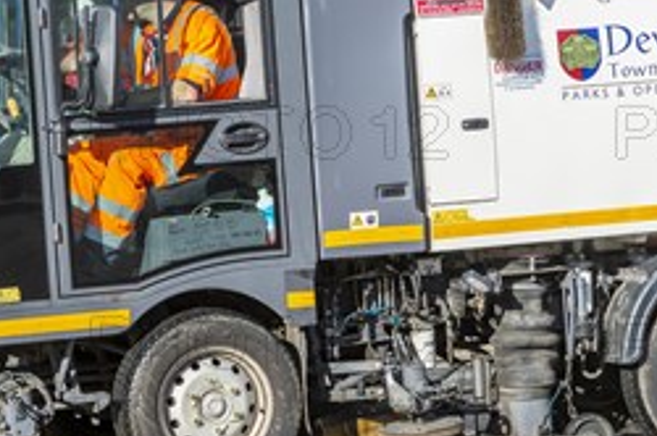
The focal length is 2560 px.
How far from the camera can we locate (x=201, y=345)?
11242 millimetres

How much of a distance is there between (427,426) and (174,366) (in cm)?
114

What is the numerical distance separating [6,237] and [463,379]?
2179 millimetres

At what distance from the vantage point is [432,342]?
11703mm

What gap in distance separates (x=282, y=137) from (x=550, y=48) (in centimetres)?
130

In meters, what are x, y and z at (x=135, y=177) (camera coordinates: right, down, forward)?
(-0.84, -0.18, 11.13)

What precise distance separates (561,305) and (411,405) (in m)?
0.85

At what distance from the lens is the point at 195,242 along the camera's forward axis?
11.3 m

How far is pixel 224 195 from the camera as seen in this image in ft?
37.0

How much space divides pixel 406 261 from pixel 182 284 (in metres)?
1.07

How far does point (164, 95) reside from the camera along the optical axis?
36.4ft

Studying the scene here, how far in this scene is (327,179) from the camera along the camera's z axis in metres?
11.3

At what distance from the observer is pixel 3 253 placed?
11.1 metres

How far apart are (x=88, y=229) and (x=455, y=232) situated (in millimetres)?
1645

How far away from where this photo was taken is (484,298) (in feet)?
38.5

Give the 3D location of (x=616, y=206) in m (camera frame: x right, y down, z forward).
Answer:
(1.31, -0.05, 11.62)

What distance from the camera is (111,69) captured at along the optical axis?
1085cm

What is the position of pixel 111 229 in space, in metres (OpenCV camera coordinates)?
(-0.95, 0.05, 11.19)
